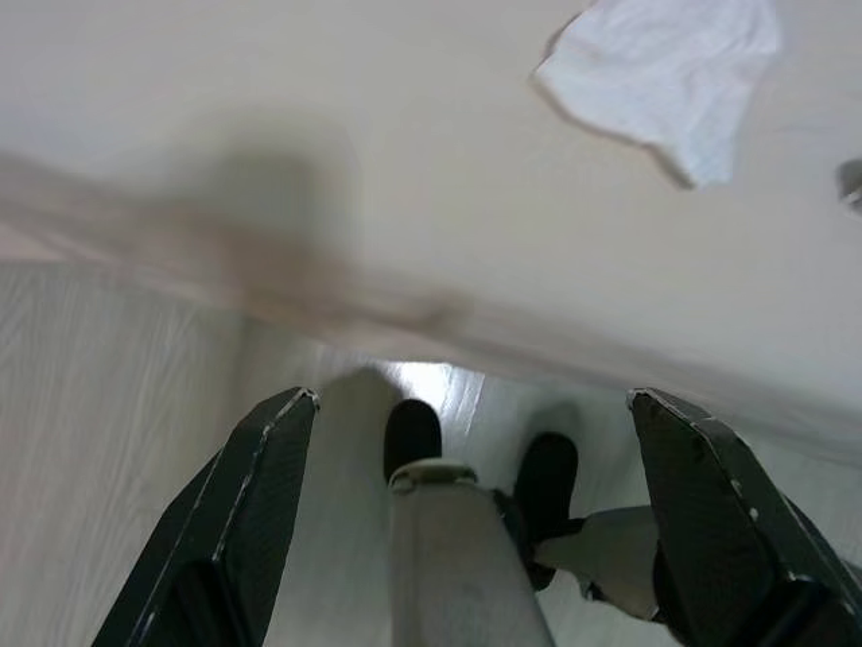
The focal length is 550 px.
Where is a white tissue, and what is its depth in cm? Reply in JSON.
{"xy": [663, 74], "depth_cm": 23.8}
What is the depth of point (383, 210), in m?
0.231
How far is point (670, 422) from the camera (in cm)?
9.7
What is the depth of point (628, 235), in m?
0.237
